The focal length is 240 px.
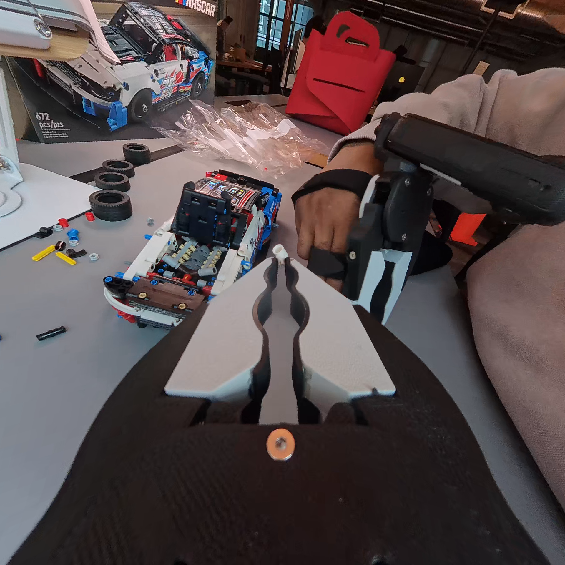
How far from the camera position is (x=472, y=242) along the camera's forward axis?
1950 millimetres

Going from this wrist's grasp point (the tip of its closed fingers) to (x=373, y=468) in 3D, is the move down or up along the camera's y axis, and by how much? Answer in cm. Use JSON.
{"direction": "down", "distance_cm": 5.1}

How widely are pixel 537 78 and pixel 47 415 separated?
1.801 ft

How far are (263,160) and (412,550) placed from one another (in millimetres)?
547

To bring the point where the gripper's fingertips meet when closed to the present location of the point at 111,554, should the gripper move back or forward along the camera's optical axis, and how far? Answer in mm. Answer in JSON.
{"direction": "back", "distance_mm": 115}

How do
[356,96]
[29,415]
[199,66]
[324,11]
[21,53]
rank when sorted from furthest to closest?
[324,11] > [356,96] > [199,66] > [21,53] > [29,415]

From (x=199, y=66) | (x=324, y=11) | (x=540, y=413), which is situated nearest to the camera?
(x=540, y=413)

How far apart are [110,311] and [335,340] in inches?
8.48

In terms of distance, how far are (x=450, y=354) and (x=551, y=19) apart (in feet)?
22.988

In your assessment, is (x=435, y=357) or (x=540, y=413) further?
(x=435, y=357)

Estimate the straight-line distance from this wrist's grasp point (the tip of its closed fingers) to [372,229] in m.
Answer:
0.068

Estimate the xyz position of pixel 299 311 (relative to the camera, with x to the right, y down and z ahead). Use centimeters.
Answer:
(0.7, 1.2, 10.3)

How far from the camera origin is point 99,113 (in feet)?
1.448

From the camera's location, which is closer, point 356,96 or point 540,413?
point 540,413

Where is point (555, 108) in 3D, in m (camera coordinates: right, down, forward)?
(0.288, -0.183, 0.250)

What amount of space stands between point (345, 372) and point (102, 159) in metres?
0.535

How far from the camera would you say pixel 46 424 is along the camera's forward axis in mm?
146

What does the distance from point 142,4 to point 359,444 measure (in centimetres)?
67.4

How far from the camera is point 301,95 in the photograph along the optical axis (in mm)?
894

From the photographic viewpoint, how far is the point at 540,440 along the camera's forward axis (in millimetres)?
181

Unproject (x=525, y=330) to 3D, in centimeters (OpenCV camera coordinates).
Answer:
(23.4, 4.6, 22.9)

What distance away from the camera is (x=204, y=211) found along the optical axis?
22.4 cm

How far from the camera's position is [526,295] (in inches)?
9.59

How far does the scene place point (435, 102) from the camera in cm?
26.0

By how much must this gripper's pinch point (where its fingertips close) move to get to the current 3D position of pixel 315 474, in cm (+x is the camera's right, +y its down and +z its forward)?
(0.6, 5.2, -10.7)

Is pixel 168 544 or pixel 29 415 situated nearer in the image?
pixel 168 544

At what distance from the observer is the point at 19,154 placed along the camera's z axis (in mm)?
363
